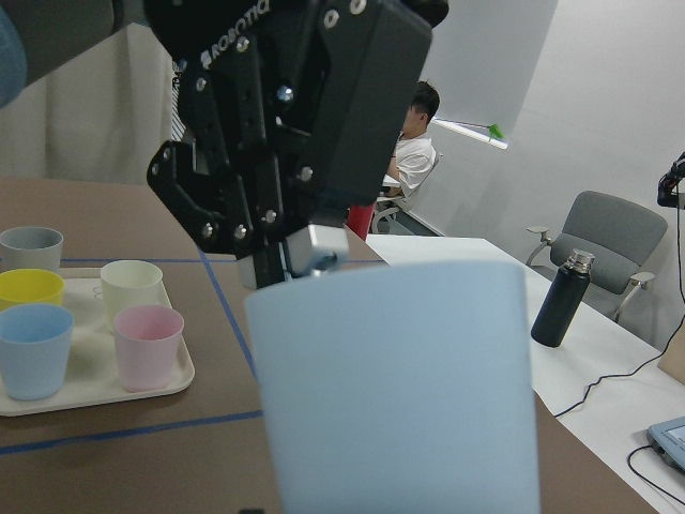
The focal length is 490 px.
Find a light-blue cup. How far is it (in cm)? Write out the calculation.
Position in the image: (34, 329)
Edges: (36, 303), (36, 398)
Size in the image = 398 - 303 = 95 px
Physical size: about 10.2 cm
Distance from the camera = focal length * physical size / size in the image = 490 * 10.2 / 95 = 52.6 cm
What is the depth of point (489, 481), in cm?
12.0
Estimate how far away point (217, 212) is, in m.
0.198
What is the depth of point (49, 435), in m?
0.498
